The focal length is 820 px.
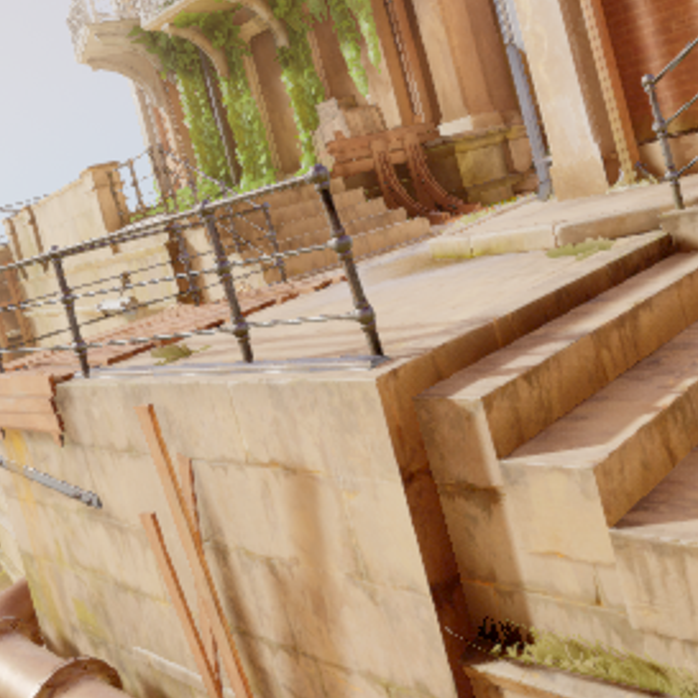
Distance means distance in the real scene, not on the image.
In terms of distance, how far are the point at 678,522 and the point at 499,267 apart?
336 centimetres

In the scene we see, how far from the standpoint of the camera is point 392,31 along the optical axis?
15.3 metres

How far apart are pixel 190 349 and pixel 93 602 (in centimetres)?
224

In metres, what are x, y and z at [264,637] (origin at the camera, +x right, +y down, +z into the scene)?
(-0.48, 1.64, 5.22)

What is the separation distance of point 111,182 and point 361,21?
5.57 meters

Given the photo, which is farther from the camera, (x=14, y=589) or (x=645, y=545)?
(x=14, y=589)

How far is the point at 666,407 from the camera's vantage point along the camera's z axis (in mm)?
3726

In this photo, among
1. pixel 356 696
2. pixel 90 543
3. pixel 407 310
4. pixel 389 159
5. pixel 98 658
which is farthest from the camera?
pixel 389 159

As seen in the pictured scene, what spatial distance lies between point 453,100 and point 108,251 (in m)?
6.66

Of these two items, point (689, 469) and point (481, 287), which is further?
point (481, 287)

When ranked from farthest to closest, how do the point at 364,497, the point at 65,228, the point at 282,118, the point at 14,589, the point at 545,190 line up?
the point at 282,118 → the point at 65,228 → the point at 545,190 → the point at 14,589 → the point at 364,497

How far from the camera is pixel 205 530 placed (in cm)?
537

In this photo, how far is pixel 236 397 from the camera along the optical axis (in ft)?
15.3

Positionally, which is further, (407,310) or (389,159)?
(389,159)

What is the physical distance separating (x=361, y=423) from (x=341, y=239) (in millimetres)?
870

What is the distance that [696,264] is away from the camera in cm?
517

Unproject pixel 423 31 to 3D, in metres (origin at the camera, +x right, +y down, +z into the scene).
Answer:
(1.38, -5.91, 14.36)

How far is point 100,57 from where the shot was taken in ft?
72.4

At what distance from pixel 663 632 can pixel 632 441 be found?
0.72m

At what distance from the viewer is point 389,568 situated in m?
4.14

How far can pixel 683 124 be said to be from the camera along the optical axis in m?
8.06

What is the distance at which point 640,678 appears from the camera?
348 cm

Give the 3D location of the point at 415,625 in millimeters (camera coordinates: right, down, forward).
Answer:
(324, 1252, 4127)
